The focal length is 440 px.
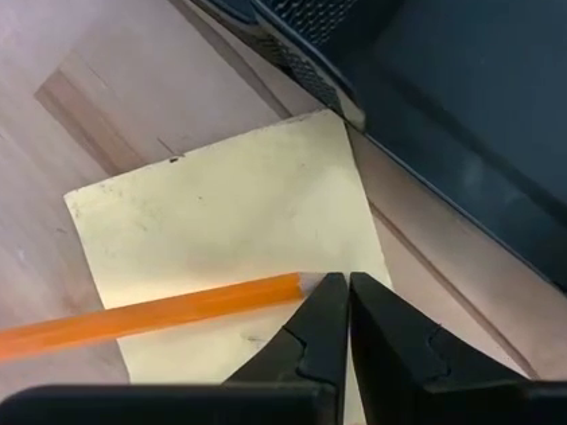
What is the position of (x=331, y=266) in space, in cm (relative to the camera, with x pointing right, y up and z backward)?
(1.2, -1.4, -11.0)

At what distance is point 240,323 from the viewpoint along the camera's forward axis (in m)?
0.115

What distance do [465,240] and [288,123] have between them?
0.052m

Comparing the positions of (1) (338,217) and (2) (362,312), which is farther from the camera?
(1) (338,217)

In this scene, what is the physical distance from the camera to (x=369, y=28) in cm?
10.4

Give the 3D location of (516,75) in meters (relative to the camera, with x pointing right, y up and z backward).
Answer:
(0.054, 0.032, -0.098)

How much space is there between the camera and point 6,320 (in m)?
0.130

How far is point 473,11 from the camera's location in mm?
99

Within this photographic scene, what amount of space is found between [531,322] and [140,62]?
0.119 meters

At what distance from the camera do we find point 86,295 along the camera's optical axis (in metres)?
0.125

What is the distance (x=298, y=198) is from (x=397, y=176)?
25mm

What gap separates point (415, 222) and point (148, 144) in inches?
2.81

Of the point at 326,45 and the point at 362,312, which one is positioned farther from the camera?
the point at 326,45

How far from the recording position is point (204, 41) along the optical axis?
11.2 centimetres

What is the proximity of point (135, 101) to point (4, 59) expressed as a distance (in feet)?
0.127

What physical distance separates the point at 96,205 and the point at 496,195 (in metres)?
0.103

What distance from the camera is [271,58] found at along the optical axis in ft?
0.347

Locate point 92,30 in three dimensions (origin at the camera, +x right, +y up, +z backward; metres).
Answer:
(-0.049, 0.047, -0.117)

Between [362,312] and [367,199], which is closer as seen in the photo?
[362,312]

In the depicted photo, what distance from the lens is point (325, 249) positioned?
0.360 ft

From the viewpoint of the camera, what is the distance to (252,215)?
0.370 ft
